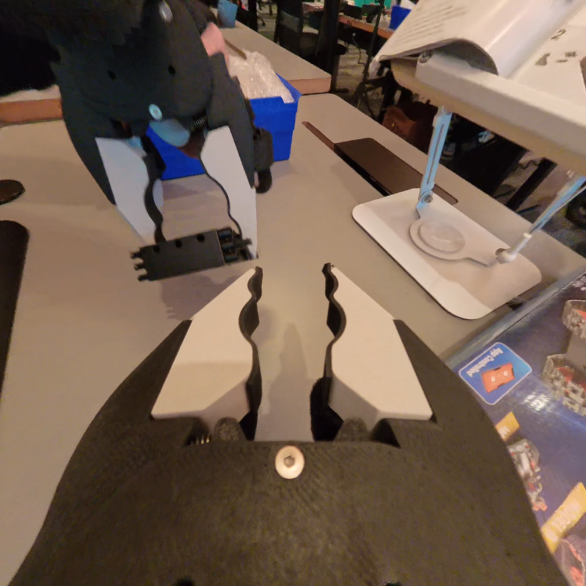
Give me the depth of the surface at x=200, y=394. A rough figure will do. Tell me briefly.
Its depth is about 7cm.
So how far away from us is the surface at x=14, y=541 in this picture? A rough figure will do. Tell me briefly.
About 16cm from the camera.
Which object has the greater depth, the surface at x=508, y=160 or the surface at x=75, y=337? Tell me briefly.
The surface at x=508, y=160.
